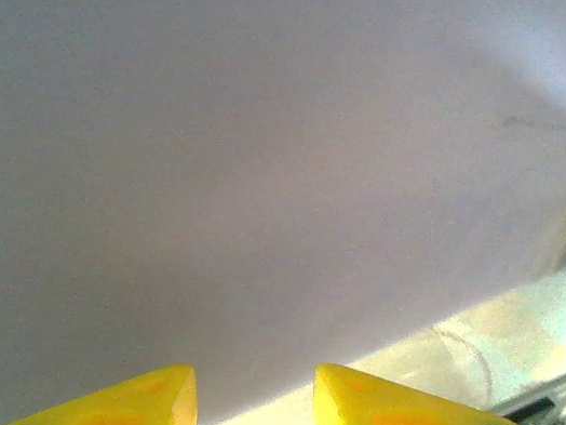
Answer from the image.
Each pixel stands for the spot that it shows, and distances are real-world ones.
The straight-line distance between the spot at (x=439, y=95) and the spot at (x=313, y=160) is 0.041 metres.
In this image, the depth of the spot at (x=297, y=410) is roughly 0.190 metres.
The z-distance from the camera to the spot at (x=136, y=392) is 0.073 metres.
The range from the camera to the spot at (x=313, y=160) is 0.113 metres.
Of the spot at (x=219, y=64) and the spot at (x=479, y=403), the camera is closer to the spot at (x=219, y=64).
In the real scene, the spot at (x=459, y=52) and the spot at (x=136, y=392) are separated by 0.113 metres, point to point.
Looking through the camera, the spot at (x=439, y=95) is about 0.122 metres away.
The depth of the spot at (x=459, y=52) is 0.117 metres.
